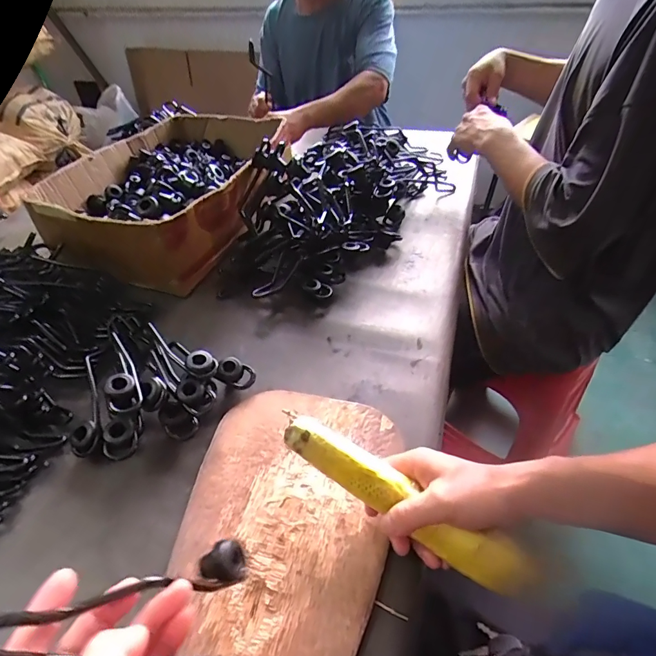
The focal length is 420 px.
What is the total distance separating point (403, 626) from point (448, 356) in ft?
1.030

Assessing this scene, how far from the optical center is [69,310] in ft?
1.938

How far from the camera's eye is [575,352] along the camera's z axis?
764mm

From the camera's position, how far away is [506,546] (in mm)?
340

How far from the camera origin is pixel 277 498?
0.421 metres

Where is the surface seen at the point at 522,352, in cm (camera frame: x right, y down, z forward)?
(36.2, 4.6, 77.6)

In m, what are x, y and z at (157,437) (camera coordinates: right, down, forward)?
(-0.194, 0.125, 0.475)

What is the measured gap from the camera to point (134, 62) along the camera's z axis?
6.643 feet

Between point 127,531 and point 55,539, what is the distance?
69mm

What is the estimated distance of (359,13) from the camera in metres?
1.021

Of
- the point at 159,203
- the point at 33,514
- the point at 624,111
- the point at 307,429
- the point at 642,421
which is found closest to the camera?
the point at 307,429

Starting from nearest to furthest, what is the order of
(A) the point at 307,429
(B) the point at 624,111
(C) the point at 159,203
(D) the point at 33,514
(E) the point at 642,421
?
(A) the point at 307,429 → (D) the point at 33,514 → (B) the point at 624,111 → (C) the point at 159,203 → (E) the point at 642,421

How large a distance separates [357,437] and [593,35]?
2.035 feet

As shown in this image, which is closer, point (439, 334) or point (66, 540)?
point (66, 540)

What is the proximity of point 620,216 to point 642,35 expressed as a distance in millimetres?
209

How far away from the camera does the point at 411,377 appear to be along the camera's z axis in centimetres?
53.4

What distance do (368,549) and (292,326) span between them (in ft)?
1.050

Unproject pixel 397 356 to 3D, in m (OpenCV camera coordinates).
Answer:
(0.093, 0.038, 0.560)

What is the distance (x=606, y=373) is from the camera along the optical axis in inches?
59.12

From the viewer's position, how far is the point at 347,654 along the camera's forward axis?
0.328 m

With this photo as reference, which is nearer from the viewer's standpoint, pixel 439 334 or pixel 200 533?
pixel 200 533

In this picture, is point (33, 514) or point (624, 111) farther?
point (624, 111)

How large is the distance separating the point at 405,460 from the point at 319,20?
3.793 feet
